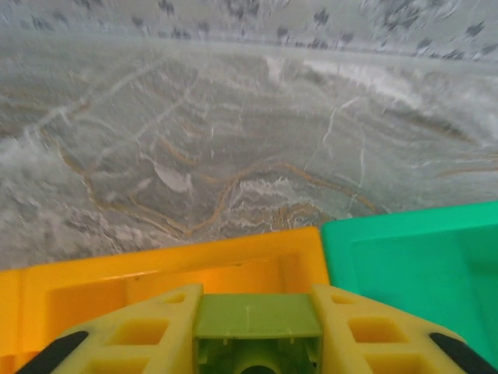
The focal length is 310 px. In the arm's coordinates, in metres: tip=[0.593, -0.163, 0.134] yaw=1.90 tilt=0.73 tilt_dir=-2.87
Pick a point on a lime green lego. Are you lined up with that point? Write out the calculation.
Lime green lego: pixel (257, 318)
Spot straight below the gripper: (257, 302)
Error right in the picture ≈ -0.001 m
Error up in the picture ≈ -0.003 m
Picture right, in the arm's axes = (cos(yaw), sin(yaw)) = (cos(1.90), sin(1.90)) = (-0.323, 0.946)
Picture up, in the arm's axes = (-sin(yaw), cos(yaw)) = (-0.946, -0.323)
Move = error right × picture right + error up × picture up = -0.001 × (-0.323, 0.946) + (-0.003) × (-0.946, -0.323) = (0.003, 0.000) m
Goal = tip + move = (0.593, -0.163) + (0.003, 0.000) = (0.596, -0.163) m
Distance to move = √(0.003² + 0.000²) = 0.003 m
Lined up (within 0.02 m)? 0.003 < 0.02, so yes
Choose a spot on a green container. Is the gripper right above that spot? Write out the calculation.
Green container: pixel (412, 257)
Spot straight below the gripper: (257, 302)
Error right in the picture ≈ 0.106 m
Error up in the picture ≈ 0.019 m
Picture right, in the arm's axes = (cos(yaw), sin(yaw)) = (cos(1.90), sin(1.90)) = (-0.323, 0.946)
Picture up, in the arm's axes = (-sin(yaw), cos(yaw)) = (-0.946, -0.323)
Move = error right × picture right + error up × picture up = 0.106 × (-0.323, 0.946) + 0.019 × (-0.946, -0.323) = (-0.052, 0.094) m
Goal = tip + move = (0.593, -0.163) + (-0.052, 0.094) = (0.541, -0.069) m
Distance to move = √((-0.052)² + 0.094²) = 0.107 m
Lined up (within 0.02 m)? 0.107 ≥ 0.02, so no
